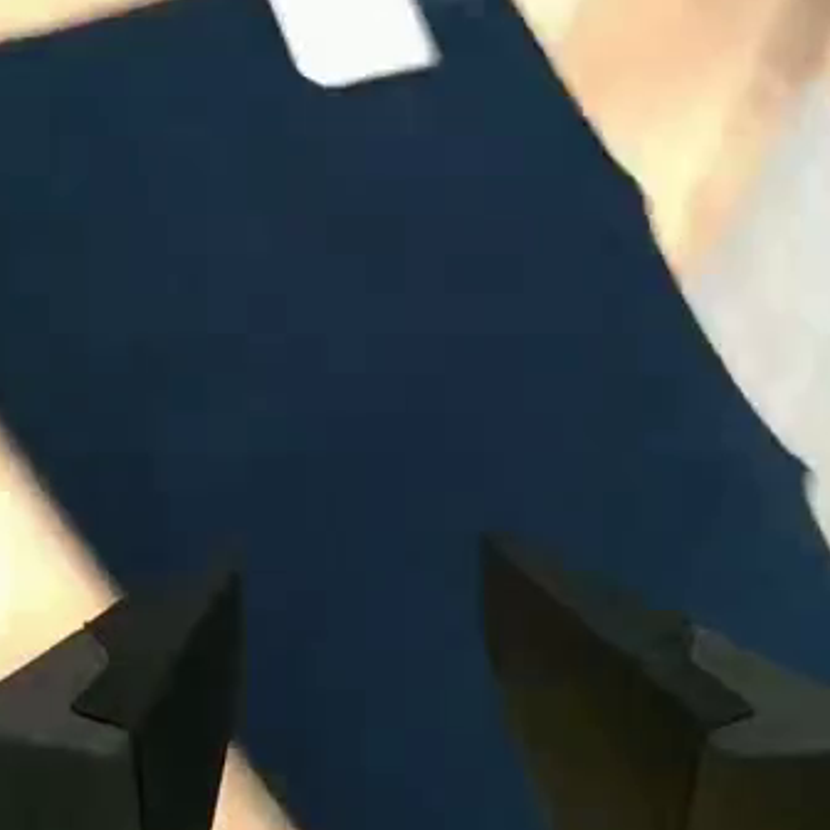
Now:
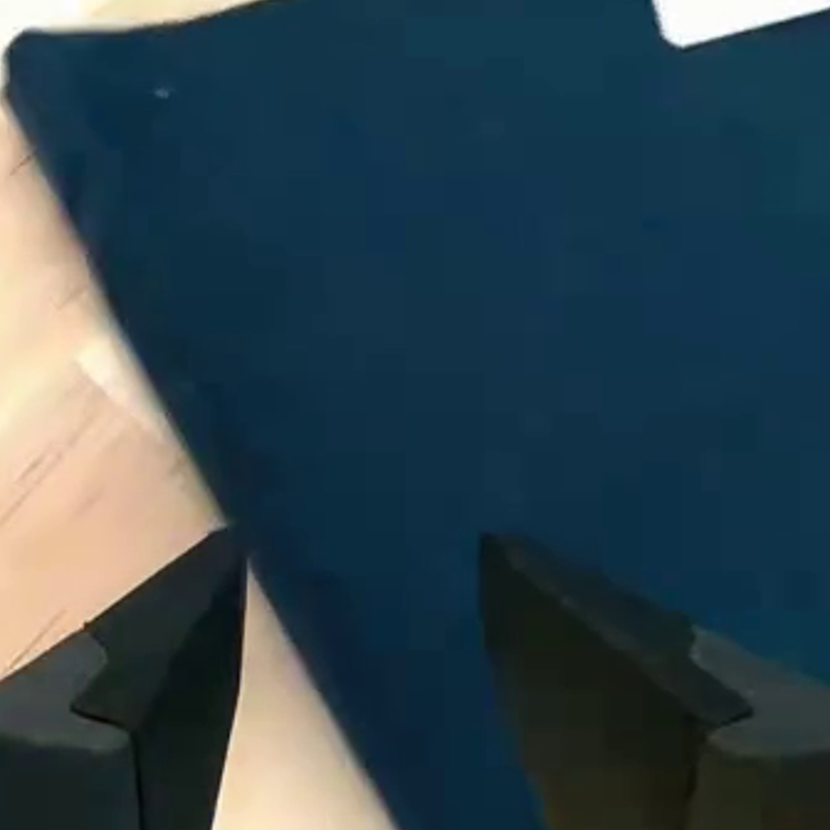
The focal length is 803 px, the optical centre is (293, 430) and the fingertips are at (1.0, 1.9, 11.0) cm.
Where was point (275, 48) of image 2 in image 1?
[17, 78]
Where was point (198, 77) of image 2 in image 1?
out of view
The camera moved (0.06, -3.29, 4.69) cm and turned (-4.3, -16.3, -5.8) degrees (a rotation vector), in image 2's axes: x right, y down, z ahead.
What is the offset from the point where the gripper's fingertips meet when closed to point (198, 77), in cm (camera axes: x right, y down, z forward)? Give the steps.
Match in image 1: out of view, so can't triangulate
Depth by eye ≈ 14.5 cm
Right of the camera = (x − centre x) × depth / focal length = (198 − 293) × 14.5 / 803 = -1.7 cm
Down from the camera = (y − centre y) × depth / focal length = (77 − 430) × 14.5 / 803 = -6.4 cm
From the fingertips = (right, down, depth) − fingertips = (-1.7, -6.4, 14.5) − (1.0, 1.9, 11.0) = (-2.7, -8.3, 3.5) cm
Is that point where the fingertips would close? no
